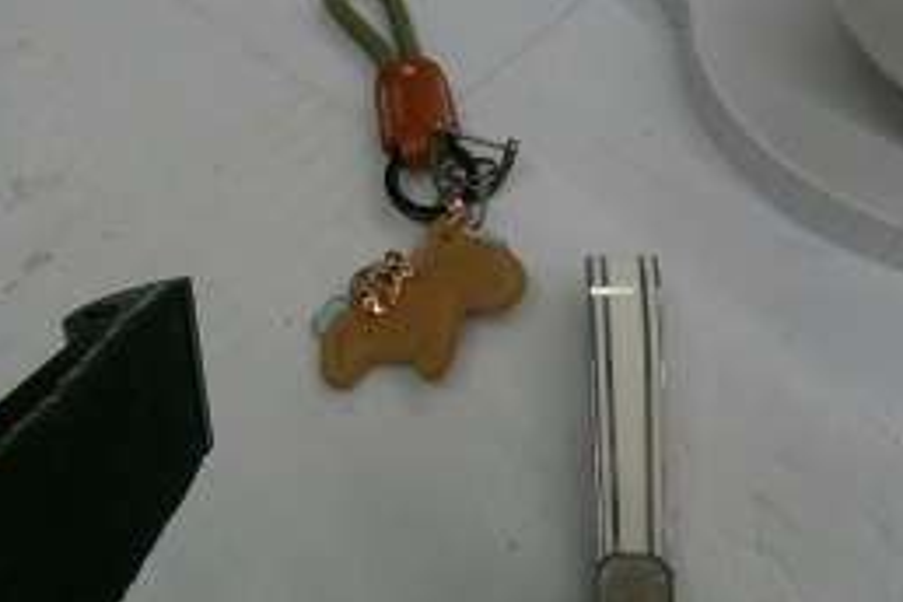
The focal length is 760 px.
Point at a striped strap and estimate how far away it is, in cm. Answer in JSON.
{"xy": [624, 411], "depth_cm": 17.8}
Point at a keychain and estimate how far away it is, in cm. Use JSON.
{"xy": [425, 232], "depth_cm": 21.7}
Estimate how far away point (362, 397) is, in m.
0.191
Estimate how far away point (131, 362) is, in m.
0.078
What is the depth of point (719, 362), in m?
0.188
